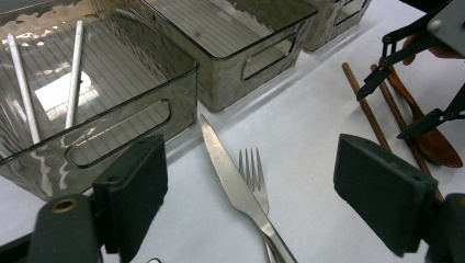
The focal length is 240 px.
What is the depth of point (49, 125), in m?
0.236
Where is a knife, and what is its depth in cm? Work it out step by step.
Location: (245, 202)
Endpoints: (230, 200), (248, 188)
Span in pixels = √((248 - 230)² + (200 - 188)²) = 22 px
Actual span ≈ 1.8 cm
Depth = focal length × actual span / span in pixels = 240 × 1.8 / 22 = 19.6 cm
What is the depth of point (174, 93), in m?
0.197
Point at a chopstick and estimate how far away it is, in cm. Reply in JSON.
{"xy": [12, 41], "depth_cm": 29.7}
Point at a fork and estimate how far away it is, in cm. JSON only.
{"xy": [252, 175], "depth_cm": 22.8}
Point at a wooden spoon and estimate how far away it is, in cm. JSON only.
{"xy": [434, 146], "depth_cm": 25.5}
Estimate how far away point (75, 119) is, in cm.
24.3
